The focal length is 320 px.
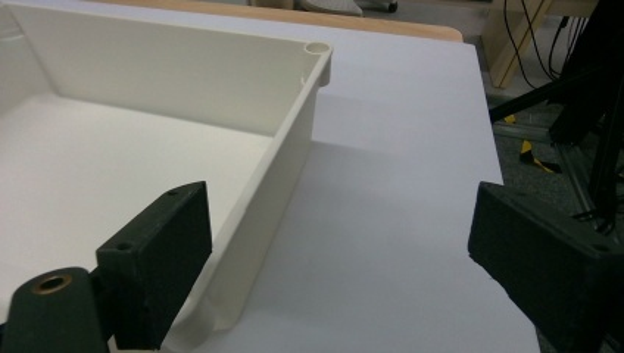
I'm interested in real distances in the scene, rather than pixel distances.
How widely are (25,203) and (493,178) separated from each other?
33.1 cm

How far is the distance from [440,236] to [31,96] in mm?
372

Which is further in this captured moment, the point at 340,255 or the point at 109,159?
the point at 109,159

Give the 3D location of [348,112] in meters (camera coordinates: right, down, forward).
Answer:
(0.033, -0.058, 0.290)

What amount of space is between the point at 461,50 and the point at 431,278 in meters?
0.302

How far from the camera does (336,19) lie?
479 mm

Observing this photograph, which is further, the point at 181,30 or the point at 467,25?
the point at 467,25

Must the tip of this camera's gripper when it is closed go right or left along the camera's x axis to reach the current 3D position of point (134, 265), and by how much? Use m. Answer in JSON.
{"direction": "left", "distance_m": 0.042}

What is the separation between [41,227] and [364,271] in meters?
0.206

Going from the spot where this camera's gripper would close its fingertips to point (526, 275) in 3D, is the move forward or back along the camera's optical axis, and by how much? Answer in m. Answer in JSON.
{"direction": "back", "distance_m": 0.036}

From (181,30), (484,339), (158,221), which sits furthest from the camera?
(181,30)

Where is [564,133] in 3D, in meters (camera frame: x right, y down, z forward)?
(0.910, -0.155, 1.141)

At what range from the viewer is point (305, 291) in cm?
17.6

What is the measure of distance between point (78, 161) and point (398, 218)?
0.243m

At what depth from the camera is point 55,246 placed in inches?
7.68

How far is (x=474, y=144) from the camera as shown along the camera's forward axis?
0.855ft

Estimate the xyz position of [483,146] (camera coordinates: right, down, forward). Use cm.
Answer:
(14.0, -2.4, 25.9)

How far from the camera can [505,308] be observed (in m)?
0.169

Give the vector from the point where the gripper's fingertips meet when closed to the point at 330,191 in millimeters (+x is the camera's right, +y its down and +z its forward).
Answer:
(4, 5, 113)

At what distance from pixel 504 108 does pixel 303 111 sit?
1202mm

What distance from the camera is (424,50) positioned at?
1.224ft

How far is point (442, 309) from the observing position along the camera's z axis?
0.169 meters

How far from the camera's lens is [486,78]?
4.794 feet

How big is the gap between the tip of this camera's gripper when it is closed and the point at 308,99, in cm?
8.4

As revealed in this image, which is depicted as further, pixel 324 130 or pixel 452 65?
pixel 452 65

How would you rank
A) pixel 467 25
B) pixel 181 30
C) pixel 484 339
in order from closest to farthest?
1. pixel 484 339
2. pixel 181 30
3. pixel 467 25

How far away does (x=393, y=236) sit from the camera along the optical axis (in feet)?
0.658
